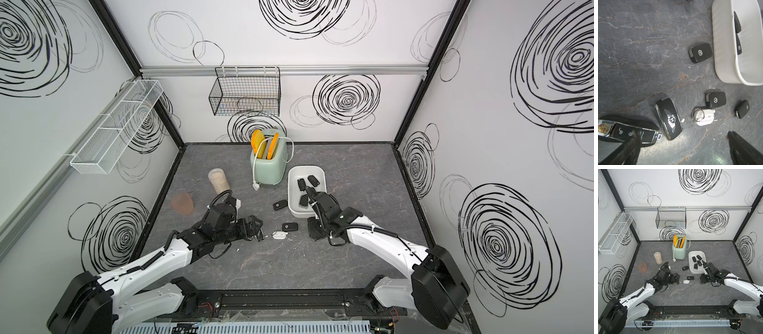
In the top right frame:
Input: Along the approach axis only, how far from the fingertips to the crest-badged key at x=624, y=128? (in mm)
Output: 18 mm ahead.
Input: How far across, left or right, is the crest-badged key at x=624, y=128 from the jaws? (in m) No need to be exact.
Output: From here, 0.08 m left.
